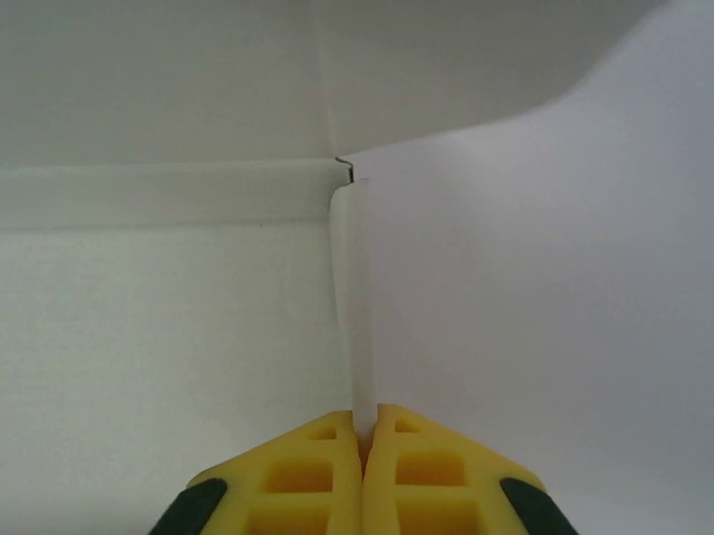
Range to the paper box @ 167,311 (centimetres)? 12.1 centimetres
how far is it the paper box @ 167,311 to the spot at 533,192
Answer in centimetres. 10.8 centimetres
how far away is the spot at 391,372 from the camera in this shot
Answer in centimetres. 11.9 centimetres
Camera-to-spot at 690,430 range (centimetres)? 11.9 centimetres
How far does the spot at 271,137 lie from the point of view of this shot (centimetres)? 12.2 centimetres
Estimate the distance from the camera to the spot at 90,174. Answer in centimetres. 12.1 centimetres
Give me the range from the camera to the spot at 565,427. Answer in centimetres. 11.9 centimetres
From where this photo was taken, how far away is the spot at 57,165 (centimetres)? 12.1 centimetres
